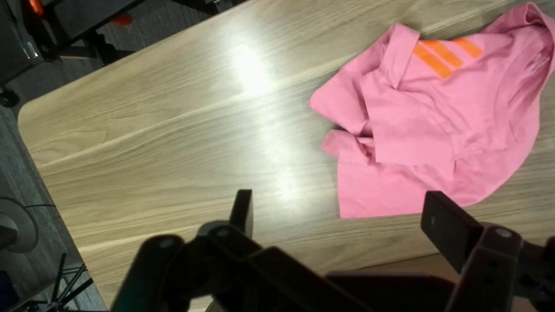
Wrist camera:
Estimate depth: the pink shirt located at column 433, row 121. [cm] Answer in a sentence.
From the viewpoint of this photo, the pink shirt located at column 433, row 121 is 36.8 centimeters away.
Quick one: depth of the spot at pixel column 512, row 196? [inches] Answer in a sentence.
From where the picture was taken, the spot at pixel column 512, row 196 is about 15.7 inches away.
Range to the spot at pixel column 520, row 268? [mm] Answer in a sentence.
The camera sees the spot at pixel column 520, row 268 at a depth of 108 millimeters.
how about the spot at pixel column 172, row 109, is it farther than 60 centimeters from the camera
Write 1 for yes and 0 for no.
0
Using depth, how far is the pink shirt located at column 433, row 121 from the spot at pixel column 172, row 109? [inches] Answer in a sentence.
The distance of the pink shirt located at column 433, row 121 from the spot at pixel column 172, row 109 is about 14.1 inches.
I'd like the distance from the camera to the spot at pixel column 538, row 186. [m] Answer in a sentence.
The depth of the spot at pixel column 538, row 186 is 0.388 meters.
